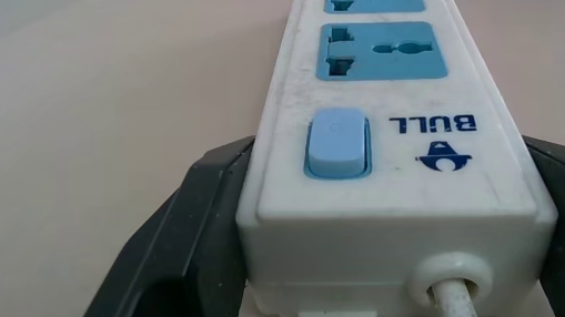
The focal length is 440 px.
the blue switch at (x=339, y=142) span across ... 12 millimeters
